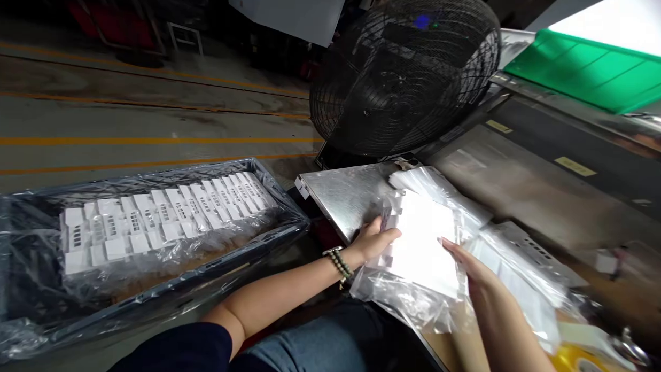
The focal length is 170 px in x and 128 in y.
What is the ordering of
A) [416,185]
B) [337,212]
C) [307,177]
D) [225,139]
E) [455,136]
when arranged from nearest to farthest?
[337,212] → [307,177] → [416,185] → [455,136] → [225,139]

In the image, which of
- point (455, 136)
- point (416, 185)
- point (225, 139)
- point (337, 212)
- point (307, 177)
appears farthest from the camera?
point (225, 139)

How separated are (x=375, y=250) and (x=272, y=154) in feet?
5.26

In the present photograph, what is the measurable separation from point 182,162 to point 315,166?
1028mm

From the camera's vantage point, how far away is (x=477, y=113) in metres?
0.53

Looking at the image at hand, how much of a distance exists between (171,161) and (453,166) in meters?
1.63

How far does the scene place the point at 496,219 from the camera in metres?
0.57

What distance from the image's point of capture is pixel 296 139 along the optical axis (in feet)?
5.63

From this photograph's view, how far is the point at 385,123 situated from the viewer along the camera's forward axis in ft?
1.94

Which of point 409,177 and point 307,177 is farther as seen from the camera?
point 409,177

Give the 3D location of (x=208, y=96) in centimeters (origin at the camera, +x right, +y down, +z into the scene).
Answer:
(-131.9, -128.4, 177.7)

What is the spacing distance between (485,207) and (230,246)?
0.90m

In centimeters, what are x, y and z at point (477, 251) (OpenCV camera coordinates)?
(39.0, 22.9, 45.2)

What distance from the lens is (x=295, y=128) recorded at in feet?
6.33

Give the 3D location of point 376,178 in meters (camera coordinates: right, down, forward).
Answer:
(0.164, -0.035, 0.591)

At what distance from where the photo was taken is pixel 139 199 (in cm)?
48.2

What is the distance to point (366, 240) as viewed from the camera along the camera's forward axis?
0.935 ft

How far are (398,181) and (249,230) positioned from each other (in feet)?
1.80

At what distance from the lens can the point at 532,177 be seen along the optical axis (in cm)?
85.0

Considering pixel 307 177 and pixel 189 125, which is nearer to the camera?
pixel 307 177

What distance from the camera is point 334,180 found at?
497mm

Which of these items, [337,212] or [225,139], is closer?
[337,212]

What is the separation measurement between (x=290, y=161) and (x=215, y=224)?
1.33 metres
